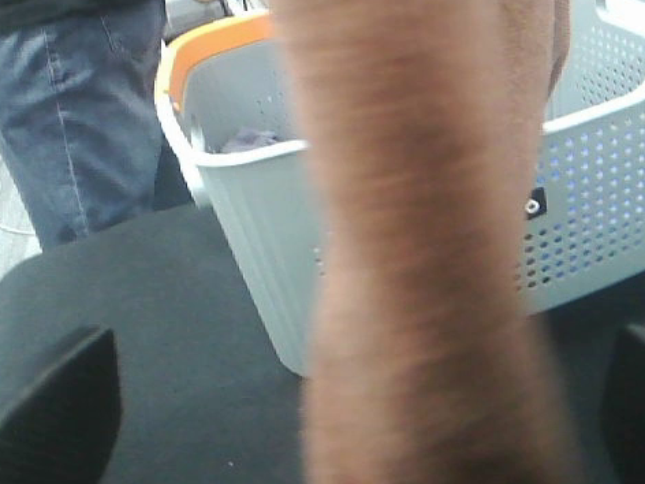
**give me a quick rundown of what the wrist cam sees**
A blurry bare forearm cuts down the middle of the frame, in front of a light grey plastic basket with holes in its side and an orange section on its rim. The basket sits on a dark surface, and someone in blue jeans is at the upper left. Dark blurry shapes, probably the gripper's fingers, show at the lower left and right edges.

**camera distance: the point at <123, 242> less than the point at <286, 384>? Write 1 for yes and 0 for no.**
0

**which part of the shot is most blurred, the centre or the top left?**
the centre

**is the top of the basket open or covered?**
open

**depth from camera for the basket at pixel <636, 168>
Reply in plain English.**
14.0in or so.

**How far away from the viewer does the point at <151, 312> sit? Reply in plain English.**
The camera is 19.5in from the point at <151, 312>.

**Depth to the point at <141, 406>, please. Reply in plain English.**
About 17.1in from the camera.

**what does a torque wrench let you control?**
how tightly a fastener is turned

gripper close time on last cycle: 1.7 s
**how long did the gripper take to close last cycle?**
It took 1.7 s to close.

